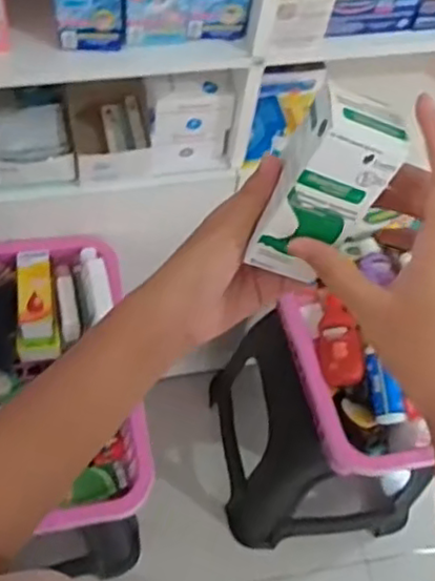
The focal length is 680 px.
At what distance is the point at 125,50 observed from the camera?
813 mm

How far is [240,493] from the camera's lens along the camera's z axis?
1.353 metres

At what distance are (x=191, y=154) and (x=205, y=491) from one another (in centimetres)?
75.9

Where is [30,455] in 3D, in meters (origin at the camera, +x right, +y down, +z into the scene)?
(-0.118, 0.103, 0.435)

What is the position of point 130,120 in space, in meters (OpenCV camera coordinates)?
(-0.129, -0.253, 0.989)

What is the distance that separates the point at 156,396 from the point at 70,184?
2.203 ft

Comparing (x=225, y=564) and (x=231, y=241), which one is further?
(x=225, y=564)

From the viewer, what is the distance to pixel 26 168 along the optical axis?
926mm

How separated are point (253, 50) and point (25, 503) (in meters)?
0.589

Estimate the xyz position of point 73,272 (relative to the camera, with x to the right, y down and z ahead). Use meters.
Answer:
(-0.222, -0.029, 1.037)

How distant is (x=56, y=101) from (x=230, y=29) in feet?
1.071

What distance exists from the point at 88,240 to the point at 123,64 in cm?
28.4

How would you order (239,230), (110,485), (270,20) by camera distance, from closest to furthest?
1. (239,230)
2. (270,20)
3. (110,485)

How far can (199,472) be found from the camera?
4.775 feet

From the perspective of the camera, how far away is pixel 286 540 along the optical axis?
135.7cm

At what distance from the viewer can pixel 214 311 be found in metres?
0.429

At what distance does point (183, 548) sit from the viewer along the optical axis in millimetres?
1376

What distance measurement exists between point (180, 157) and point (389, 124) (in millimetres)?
640

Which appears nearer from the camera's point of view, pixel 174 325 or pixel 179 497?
pixel 174 325

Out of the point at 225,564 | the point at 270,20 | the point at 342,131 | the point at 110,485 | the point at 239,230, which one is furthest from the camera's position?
the point at 225,564

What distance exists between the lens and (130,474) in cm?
91.5

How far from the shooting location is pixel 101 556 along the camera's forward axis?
1.285 m

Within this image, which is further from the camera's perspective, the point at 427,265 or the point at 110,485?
the point at 110,485
